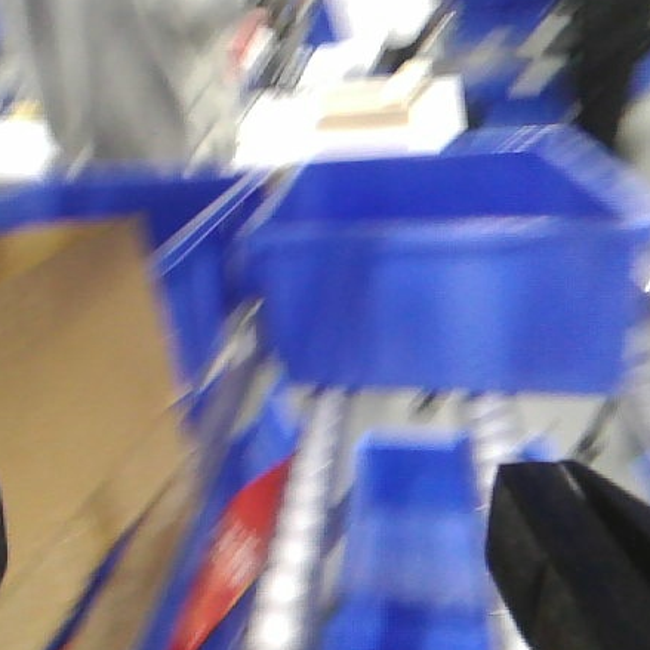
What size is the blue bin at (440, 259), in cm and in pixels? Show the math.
Physical size ≈ 34.6 cm
Edge pixels: (239, 259), (634, 259)
Size in the image = 634 − 239 = 395 px
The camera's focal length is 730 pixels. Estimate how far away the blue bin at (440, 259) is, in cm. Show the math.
Depth = focal length × physical size ÷ size in the image = 730 × 34.6 ÷ 395 = 63.9 cm
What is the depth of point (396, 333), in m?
0.67
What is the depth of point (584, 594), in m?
0.10
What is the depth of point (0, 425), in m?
0.36
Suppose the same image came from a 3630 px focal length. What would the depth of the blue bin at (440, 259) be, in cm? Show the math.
Depth = focal length × physical size ÷ size in the image = 3630 × 34.6 ÷ 395 = 318.0 cm
